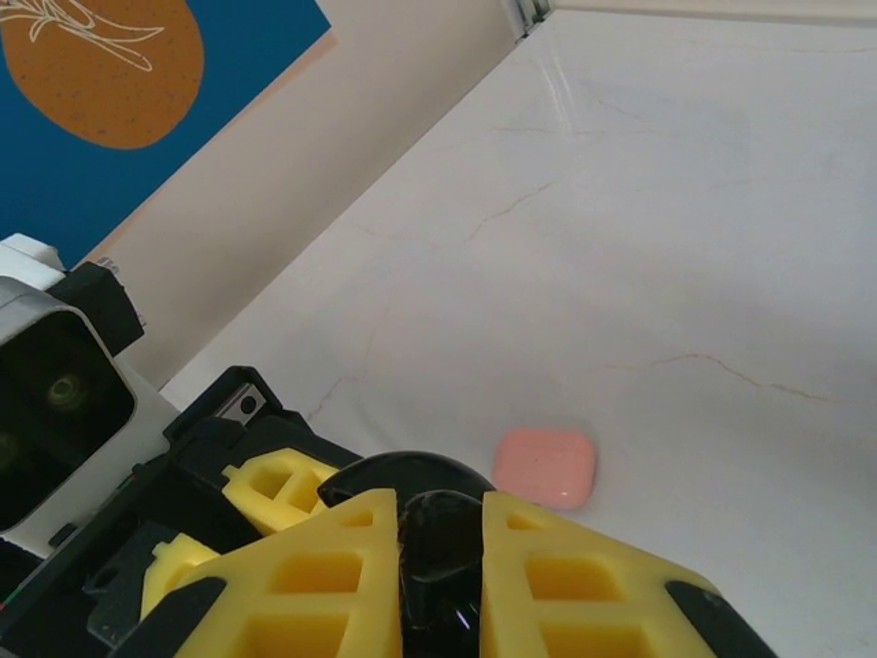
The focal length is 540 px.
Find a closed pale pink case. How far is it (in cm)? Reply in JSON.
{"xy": [544, 468], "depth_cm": 30.8}
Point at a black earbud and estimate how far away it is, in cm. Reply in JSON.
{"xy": [446, 568], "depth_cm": 8.5}
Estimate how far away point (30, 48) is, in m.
0.443
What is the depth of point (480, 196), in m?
0.501
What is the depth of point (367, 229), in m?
0.555
